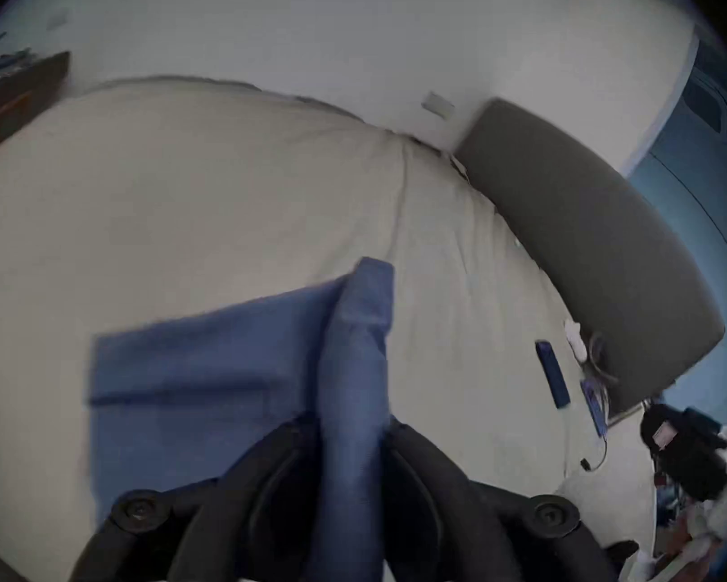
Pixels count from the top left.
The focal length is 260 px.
1. What depth would a depth sensor at the camera report for pixel (515, 234) in inches? Return JSON.
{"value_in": 37.0}
2. How far back from the lens is pixel (431, 373) in inches? Return JSON.
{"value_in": 11.0}
3. Tell me the distance between the camera and pixel (271, 281). Use inches. Return JSON.
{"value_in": 10.1}
4. From pixel (517, 178), how far is pixel (397, 262) in inches? Return JSON.
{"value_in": 37.6}
5. How far would I have to move to get from pixel (453, 276) to pixel (271, 281) in a straight line in inches? Return JSON.
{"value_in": 12.4}
6. From the viewpoint of this shot, is pixel (397, 262) under 10 inches away? Return JSON.
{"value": false}
7. For pixel (517, 178) and pixel (453, 276), which is farther from the camera? Return JSON.
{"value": "pixel (517, 178)"}
